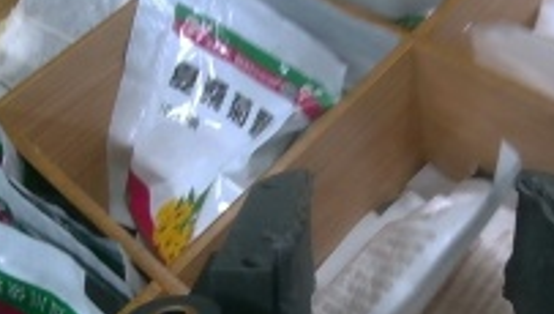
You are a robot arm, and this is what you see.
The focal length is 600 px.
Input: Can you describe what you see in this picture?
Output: Dark gripper fingers are held over a divided box whose compartments hold packets, including a mostly white one with printed characters and yellow flowers.
Input: The white sachet near (402,268) is less than 0.063 m from camera, true? Answer in JSON.
Output: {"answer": false}
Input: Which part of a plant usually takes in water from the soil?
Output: The roots
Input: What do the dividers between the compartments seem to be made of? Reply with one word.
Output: Wood
Input: how far between the surface at (236,75) and the white sachet near (402,268)
Give it in m. A rough figure will do. Answer in JSON.
Output: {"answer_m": 0.06}
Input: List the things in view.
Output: I can see a compartmented box, several packets and my dark gripper fingers.
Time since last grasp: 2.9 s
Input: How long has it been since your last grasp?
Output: It has been 2.9 seconds since my last grasp.
